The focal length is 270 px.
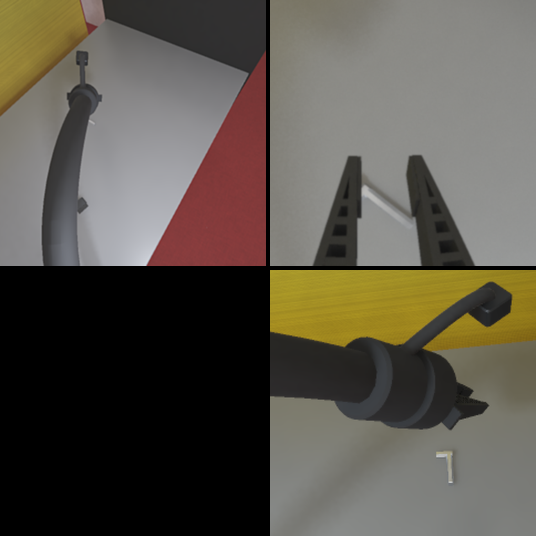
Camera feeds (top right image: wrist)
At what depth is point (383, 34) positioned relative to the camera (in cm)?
26.8

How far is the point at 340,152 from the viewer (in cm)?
25.9

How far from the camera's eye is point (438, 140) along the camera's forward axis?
25.2cm

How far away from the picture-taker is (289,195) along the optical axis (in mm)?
259

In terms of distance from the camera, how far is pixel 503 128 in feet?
0.81

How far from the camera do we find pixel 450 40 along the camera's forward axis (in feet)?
0.86

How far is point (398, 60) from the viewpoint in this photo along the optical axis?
0.864 ft

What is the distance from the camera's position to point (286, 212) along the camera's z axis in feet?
0.84

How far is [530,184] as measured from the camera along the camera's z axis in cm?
24.0
